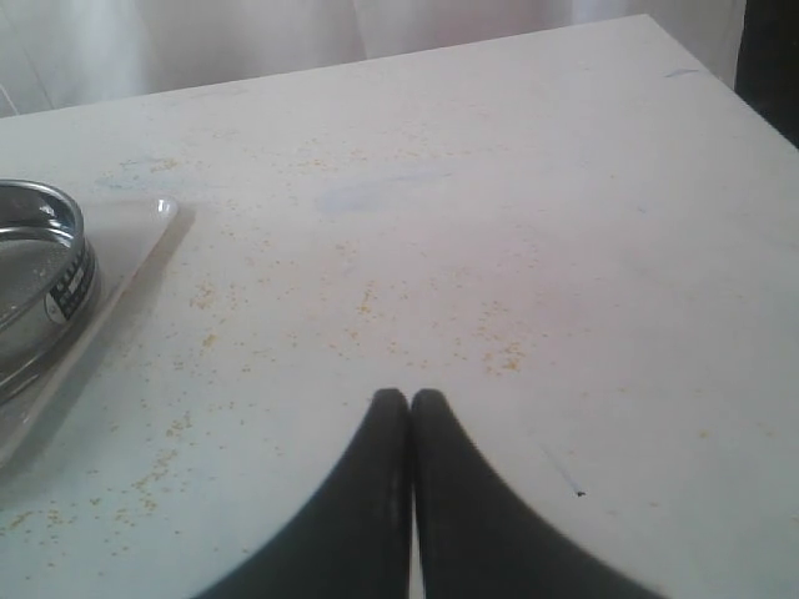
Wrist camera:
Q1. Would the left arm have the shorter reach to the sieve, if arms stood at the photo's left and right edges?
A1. yes

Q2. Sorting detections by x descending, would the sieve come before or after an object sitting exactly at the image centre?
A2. after

